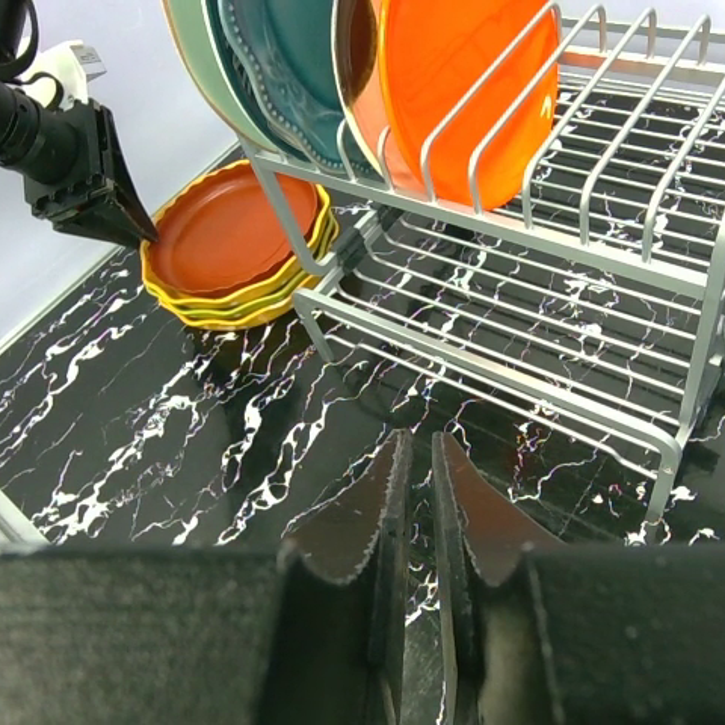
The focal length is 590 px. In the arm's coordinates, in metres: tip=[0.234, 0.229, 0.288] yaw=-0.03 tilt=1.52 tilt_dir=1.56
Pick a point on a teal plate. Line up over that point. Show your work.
Teal plate: pixel (278, 38)
Where the gripper would land: (522, 664)
Gap right in the image ≈ -0.069 m
Gap up in the image ≈ 0.228 m
Image right, in the arm's axes = (cos(yaw), sin(yaw)) = (cos(-0.03), sin(-0.03)) = (1.000, -0.030)
Image up, in the arm's axes = (-sin(yaw), cos(yaw)) = (0.030, 1.000)
Move = gap right × image right + gap up × image up = -0.069 × (1.000, -0.030) + 0.228 × (0.030, 1.000) = (-0.062, 0.230) m
Goal = tip + move = (0.234, 0.229) + (-0.062, 0.230) = (0.172, 0.459) m
Distance to move = √((-0.062)² + 0.230²) = 0.238 m
Lined up before moving (within 0.02 m)? 0.238 ≥ 0.02, so no
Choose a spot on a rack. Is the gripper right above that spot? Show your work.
Rack: pixel (583, 305)
Where the gripper would land: (522, 664)
Gap right in the image ≈ 0.080 m
Gap up in the image ≈ 0.274 m
Image right, in the arm's axes = (cos(yaw), sin(yaw)) = (cos(-0.03), sin(-0.03)) = (1.000, -0.030)
Image up, in the arm's axes = (-sin(yaw), cos(yaw)) = (0.030, 1.000)
Move = gap right × image right + gap up × image up = 0.080 × (1.000, -0.030) + 0.274 × (0.030, 1.000) = (0.088, 0.272) m
Goal = tip + move = (0.234, 0.229) + (0.088, 0.272) = (0.322, 0.501) m
Distance to move = √(0.088² + 0.272²) = 0.286 m
Lined up (within 0.02 m)? 0.286 ≥ 0.02, so no
